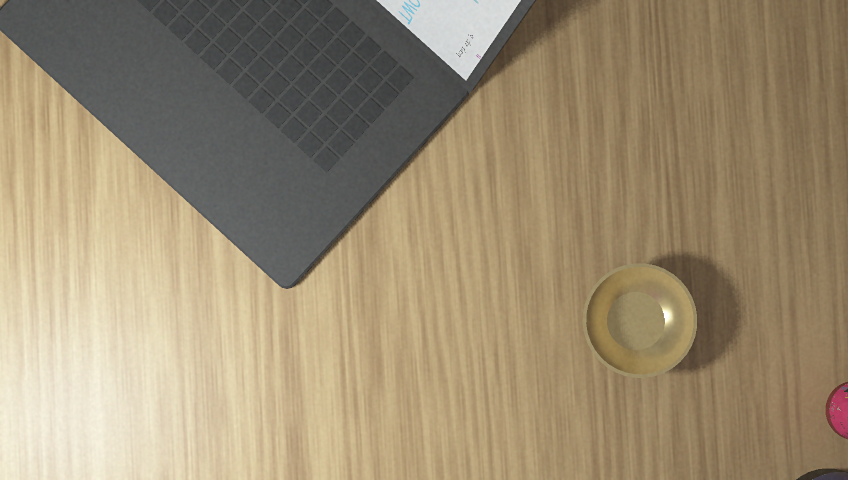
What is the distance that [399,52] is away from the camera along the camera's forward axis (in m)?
1.373

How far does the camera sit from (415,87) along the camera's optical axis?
137.1 centimetres

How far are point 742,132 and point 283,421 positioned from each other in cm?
47.0

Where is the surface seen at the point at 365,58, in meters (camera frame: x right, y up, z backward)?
(-0.051, 0.157, -1.372)

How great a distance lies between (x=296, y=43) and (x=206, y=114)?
0.326ft

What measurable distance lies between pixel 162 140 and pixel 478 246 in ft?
0.946

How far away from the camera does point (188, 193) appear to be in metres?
1.366

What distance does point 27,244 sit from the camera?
1.376m

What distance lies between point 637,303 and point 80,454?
0.497 metres

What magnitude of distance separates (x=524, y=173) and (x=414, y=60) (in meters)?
0.137

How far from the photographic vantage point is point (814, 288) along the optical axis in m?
1.369

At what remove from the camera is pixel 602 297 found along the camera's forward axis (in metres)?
1.357

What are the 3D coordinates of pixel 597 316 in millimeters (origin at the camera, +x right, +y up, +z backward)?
(149, -66, -1358)

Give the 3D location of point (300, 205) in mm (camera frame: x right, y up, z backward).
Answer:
(-106, 30, -1364)

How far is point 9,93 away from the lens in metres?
1.385

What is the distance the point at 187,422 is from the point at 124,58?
320 millimetres

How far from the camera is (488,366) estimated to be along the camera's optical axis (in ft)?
4.482

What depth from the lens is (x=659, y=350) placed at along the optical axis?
1.357 meters
